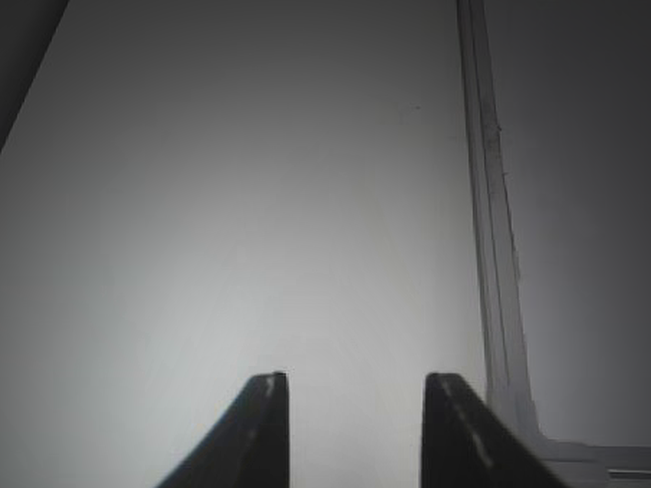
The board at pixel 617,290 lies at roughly 38.7 cm from the camera.
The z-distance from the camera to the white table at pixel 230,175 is 47.5 cm.
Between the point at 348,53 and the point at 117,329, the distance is 27.6 cm.
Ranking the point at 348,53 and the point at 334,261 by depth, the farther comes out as the point at 348,53.
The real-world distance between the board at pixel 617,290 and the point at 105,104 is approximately 38.0 cm.
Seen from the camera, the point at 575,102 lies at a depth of 47.9 cm.
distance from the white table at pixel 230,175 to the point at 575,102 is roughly 23.8 cm
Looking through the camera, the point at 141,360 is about 39.3 cm away.
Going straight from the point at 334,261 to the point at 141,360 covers 12.3 cm.
